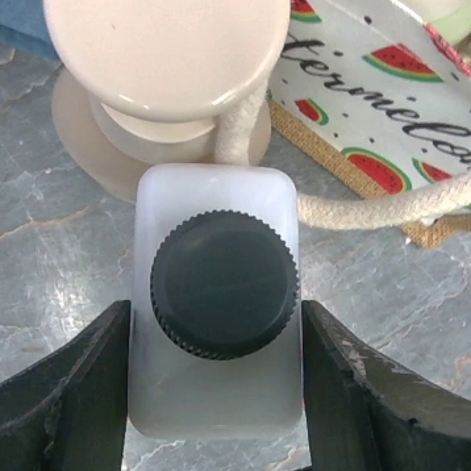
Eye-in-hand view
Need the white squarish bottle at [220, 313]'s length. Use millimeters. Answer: around 71 mm
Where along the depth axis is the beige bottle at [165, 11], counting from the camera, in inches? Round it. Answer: around 4 in
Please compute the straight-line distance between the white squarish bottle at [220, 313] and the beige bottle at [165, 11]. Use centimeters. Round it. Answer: around 6 cm
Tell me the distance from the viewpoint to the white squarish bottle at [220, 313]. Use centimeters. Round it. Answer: around 11 cm
